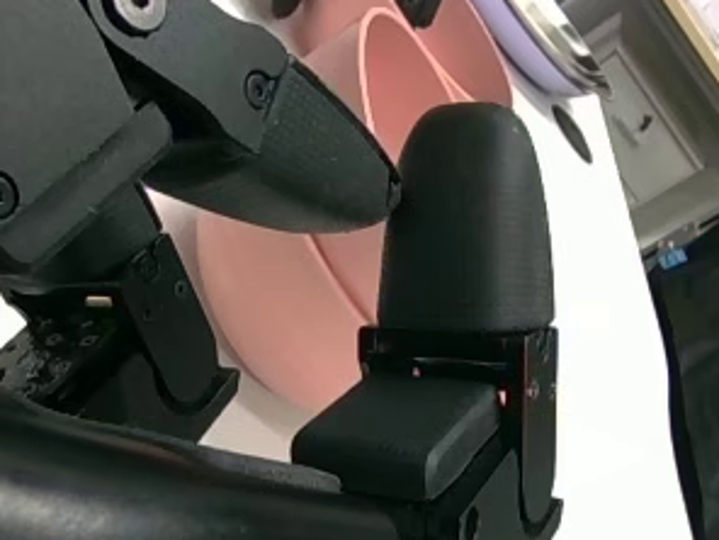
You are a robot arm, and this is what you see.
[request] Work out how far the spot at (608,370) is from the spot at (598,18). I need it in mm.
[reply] 1539 mm.
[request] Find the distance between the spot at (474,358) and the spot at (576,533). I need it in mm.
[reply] 328 mm.
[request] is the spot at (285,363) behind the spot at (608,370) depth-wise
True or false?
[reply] False.
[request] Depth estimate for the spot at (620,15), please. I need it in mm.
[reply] 1915 mm.
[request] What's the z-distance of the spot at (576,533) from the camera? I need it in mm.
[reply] 424 mm.
